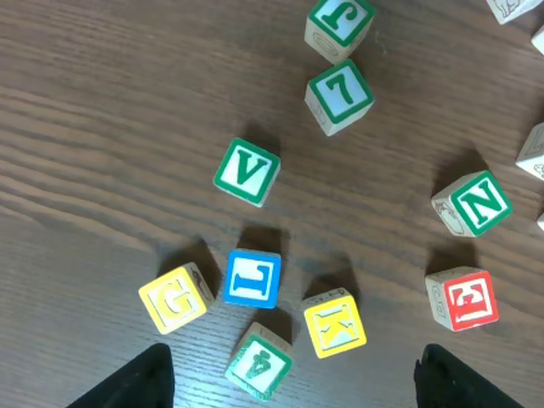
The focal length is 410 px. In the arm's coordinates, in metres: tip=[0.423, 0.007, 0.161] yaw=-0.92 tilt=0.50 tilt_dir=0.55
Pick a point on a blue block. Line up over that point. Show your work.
Blue block: pixel (255, 267)
Spot straight below the gripper: (277, 293)
Offset right in the image ≈ -0.013 m
Offset up in the image ≈ 0.015 m
Image right, in the arm's axes = (cos(yaw), sin(yaw)) = (cos(-0.92), sin(-0.92)) = (0.606, -0.796)
Image up, in the arm's axes = (-sin(yaw), cos(yaw)) = (0.796, 0.606)
Move = offset right × image right + offset up × image up = -0.013 × (0.606, -0.796) + 0.015 × (0.796, 0.606) = (0.004, 0.019) m
Target = tip + move = (0.423, 0.007) + (0.004, 0.019) = (0.427, 0.026) m
Distance to move = √(0.004² + 0.019²) = 0.019 m
Already lined up (within 0.02 m)? 0.019 < 0.02, so yes
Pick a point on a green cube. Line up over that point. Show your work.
Green cube: pixel (248, 169)
Spot straight below the gripper: (277, 293)
Offset right in the image ≈ -0.017 m
Offset up in the image ≈ 0.072 m
Image right, in the arm's axes = (cos(yaw), sin(yaw)) = (cos(-0.92), sin(-0.92)) = (0.606, -0.796)
Image up, in the arm's axes = (-sin(yaw), cos(yaw)) = (0.796, 0.606)
Move = offset right × image right + offset up × image up = -0.017 × (0.606, -0.796) + 0.072 × (0.796, 0.606) = (0.047, 0.057) m
Target = tip + move = (0.423, 0.007) + (0.047, 0.057) = (0.470, 0.064) m
Distance to move = √(0.047² + 0.057²) = 0.074 m
Already lined up (within 0.02 m)? 0.074 ≥ 0.02, so no
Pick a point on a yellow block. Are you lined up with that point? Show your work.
Yellow block: pixel (332, 317)
Spot straight below the gripper: (277, 293)
Offset right in the image ≈ 0.032 m
Offset up in the image ≈ -0.013 m
Image right, in the arm's axes = (cos(yaw), sin(yaw)) = (cos(-0.92), sin(-0.92)) = (0.606, -0.796)
Image up, in the arm's axes = (-sin(yaw), cos(yaw)) = (0.796, 0.606)
Move = offset right × image right + offset up × image up = 0.032 × (0.606, -0.796) + (-0.013) × (0.796, 0.606) = (0.009, -0.033) m
Target = tip + move = (0.423, 0.007) + (0.009, -0.033) = (0.432, -0.026) m
Distance to move = √(0.009² + (-0.033)²) = 0.034 m
Lined up (within 0.02 m)? 0.034 ≥ 0.02, so no
